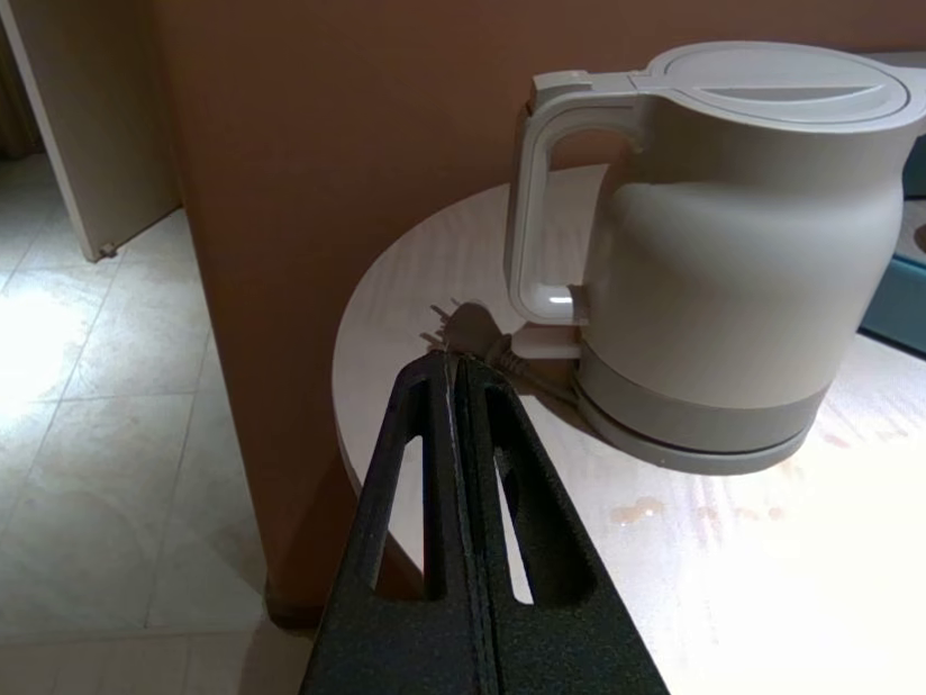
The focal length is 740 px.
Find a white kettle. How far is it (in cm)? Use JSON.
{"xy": [752, 198], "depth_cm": 31.5}
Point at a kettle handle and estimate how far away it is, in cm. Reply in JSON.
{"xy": [582, 99], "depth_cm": 32.6}
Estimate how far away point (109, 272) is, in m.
2.050
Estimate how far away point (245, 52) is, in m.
0.623
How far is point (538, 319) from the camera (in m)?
0.409
